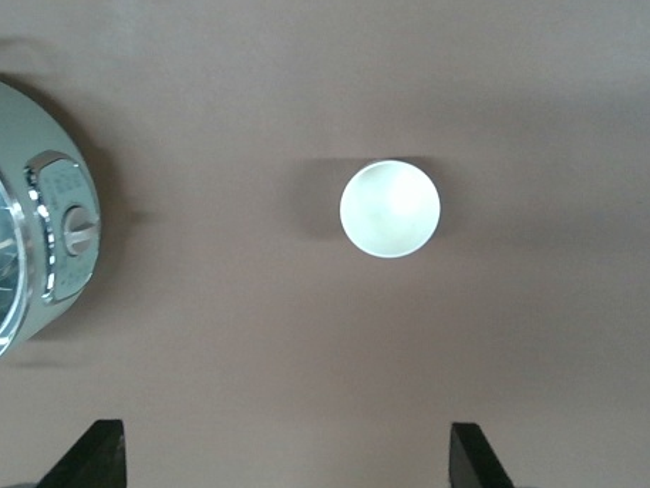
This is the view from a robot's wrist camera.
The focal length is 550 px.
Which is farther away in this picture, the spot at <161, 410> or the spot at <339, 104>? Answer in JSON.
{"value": "spot at <161, 410>"}
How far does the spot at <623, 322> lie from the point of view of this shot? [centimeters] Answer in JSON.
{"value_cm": 53.7}
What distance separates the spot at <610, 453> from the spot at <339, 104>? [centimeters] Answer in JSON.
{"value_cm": 46.0}
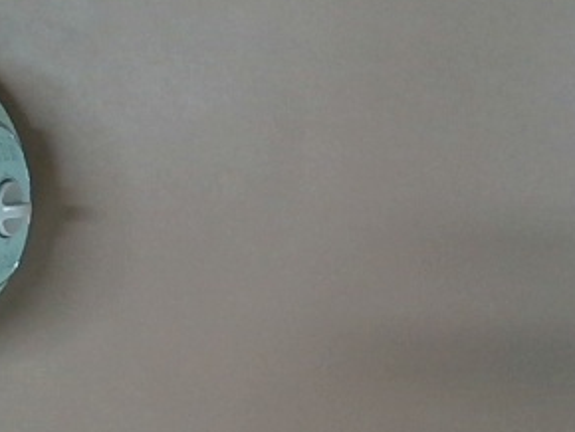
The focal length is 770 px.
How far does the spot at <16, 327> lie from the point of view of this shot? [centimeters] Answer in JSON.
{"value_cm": 63.0}
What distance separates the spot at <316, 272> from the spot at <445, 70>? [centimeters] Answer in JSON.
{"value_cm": 18.5}
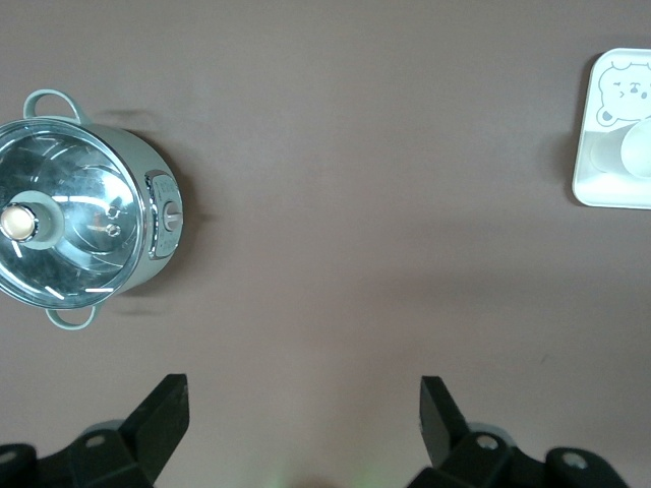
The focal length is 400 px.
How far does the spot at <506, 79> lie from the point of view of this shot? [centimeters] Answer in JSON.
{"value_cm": 56.9}
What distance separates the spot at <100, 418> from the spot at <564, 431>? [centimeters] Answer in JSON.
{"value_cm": 80.7}
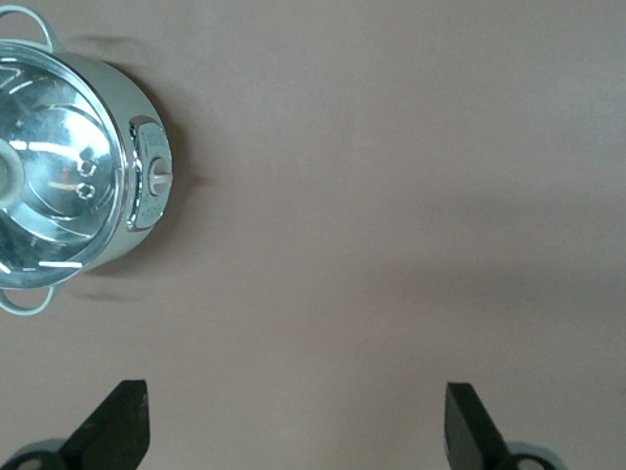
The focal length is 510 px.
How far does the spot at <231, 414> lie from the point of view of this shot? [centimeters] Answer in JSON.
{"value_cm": 68.0}
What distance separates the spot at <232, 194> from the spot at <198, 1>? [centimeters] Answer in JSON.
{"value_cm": 22.7}
